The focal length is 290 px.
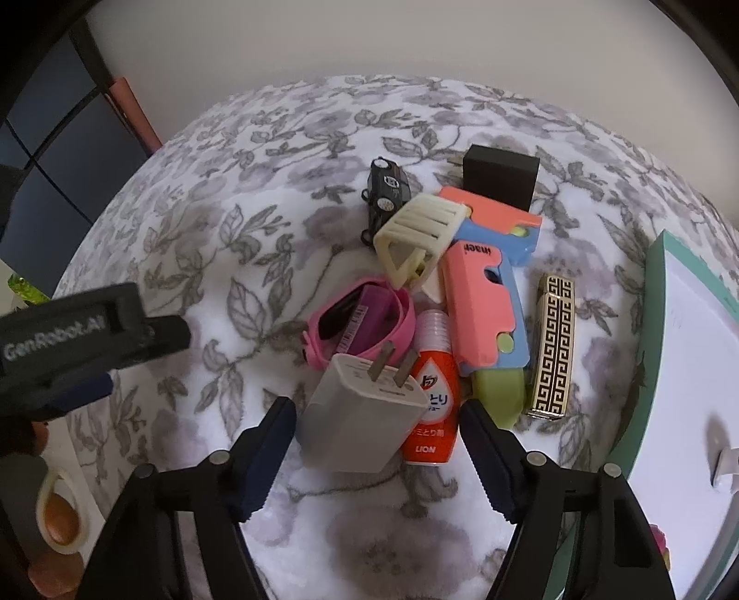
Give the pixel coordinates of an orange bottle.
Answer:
(432, 397)

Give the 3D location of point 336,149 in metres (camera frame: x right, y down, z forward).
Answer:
(-0.038, -0.174, 0.242)

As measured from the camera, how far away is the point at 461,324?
13.2 centimetres

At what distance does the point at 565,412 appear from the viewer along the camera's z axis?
0.400 ft

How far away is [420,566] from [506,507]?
82 millimetres

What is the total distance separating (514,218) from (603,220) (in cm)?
10.1

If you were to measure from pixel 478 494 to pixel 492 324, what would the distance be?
84 mm

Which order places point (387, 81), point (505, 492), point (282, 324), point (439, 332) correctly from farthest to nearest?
point (387, 81), point (282, 324), point (439, 332), point (505, 492)

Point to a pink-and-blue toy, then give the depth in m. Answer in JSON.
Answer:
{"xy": [480, 305], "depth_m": 0.133}

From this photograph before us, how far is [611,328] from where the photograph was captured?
13.3cm

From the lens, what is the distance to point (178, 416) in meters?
0.155

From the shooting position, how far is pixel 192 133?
0.403 meters

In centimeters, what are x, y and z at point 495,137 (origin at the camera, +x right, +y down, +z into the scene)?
(11.9, -18.6, 21.8)

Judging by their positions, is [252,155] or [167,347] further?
[252,155]

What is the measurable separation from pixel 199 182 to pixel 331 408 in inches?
13.74

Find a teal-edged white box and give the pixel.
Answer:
(683, 351)

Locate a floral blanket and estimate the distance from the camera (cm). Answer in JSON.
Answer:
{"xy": [221, 258], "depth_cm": 20.5}

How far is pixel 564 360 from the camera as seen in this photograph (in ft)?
0.393

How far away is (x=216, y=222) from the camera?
0.228 metres

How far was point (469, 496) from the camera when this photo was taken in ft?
0.379

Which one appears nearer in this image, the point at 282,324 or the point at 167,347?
the point at 167,347
